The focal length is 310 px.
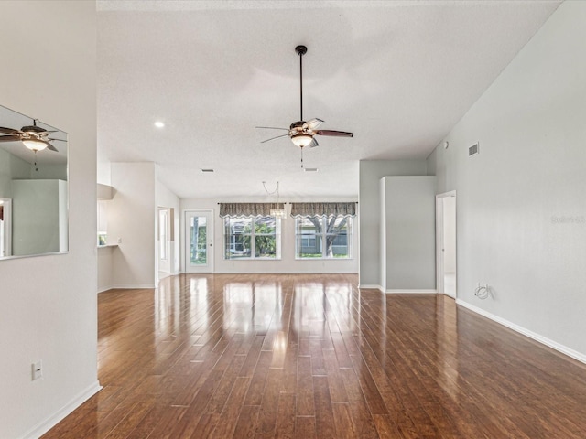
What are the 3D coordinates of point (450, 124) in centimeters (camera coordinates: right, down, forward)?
(279, -167, 552)

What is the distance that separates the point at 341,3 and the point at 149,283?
6304 millimetres

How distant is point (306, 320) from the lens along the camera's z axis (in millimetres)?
4387

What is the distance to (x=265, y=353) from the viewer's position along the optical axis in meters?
3.23

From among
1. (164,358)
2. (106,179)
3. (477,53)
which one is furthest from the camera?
(106,179)

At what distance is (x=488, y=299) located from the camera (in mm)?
4570

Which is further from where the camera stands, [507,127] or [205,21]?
[507,127]

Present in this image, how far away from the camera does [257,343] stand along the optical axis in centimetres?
352

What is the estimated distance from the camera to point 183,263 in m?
9.34

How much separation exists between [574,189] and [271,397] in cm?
355

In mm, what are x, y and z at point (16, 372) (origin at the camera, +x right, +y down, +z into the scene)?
(-1607, 893, 1819)

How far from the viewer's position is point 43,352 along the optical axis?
79.3 inches

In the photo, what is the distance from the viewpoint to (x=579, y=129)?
10.3 feet

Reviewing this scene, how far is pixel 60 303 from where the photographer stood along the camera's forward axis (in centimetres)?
218

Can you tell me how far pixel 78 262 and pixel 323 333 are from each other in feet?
8.88

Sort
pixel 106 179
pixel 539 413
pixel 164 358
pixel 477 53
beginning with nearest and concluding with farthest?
pixel 539 413 → pixel 164 358 → pixel 477 53 → pixel 106 179

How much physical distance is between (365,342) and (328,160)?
412cm

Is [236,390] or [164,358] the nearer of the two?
[236,390]

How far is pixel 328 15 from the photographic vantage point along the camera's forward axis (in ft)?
10.7

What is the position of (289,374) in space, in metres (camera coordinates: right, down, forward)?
(-0.03, 1.36, 2.75)

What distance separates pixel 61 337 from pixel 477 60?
5234 millimetres

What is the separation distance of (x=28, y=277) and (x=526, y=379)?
382 cm

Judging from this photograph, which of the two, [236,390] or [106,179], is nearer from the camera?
[236,390]
